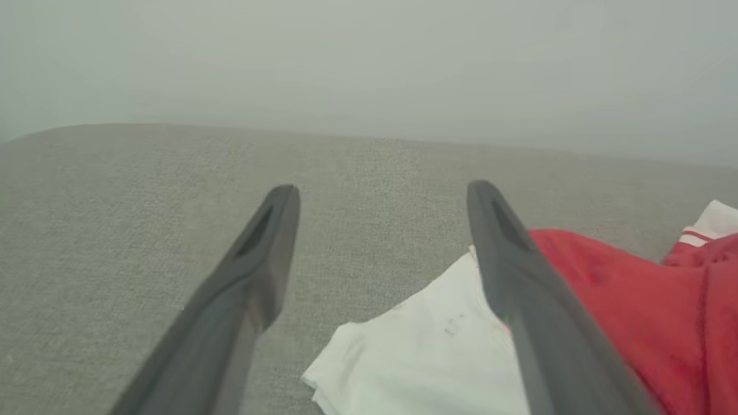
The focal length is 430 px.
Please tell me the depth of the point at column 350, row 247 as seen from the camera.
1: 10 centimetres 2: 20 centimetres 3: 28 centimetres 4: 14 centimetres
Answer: 3
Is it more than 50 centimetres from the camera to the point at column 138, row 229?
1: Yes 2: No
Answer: 2
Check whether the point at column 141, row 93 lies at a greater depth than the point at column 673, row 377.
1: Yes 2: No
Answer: 1
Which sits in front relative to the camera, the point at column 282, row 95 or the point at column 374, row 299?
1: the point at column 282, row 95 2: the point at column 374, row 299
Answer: 2
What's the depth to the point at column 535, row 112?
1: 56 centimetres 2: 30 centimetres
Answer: 1
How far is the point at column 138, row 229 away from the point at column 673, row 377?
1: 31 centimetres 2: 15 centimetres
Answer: 1
